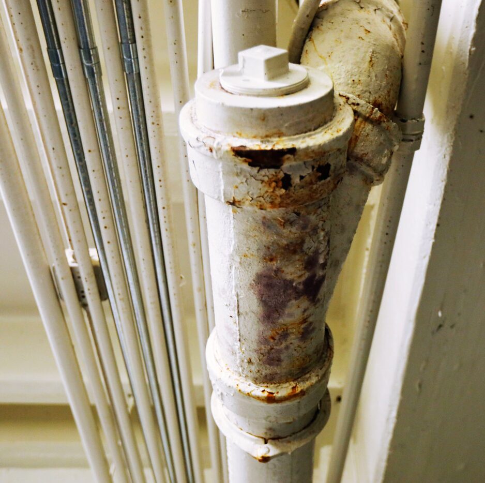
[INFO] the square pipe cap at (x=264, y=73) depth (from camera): 0.71 m
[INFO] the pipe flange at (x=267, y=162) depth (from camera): 0.68 m
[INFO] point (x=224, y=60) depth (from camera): 0.86 m
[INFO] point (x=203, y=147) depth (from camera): 0.70 m
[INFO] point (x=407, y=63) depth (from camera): 0.85 m
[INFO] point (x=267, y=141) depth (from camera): 0.68 m
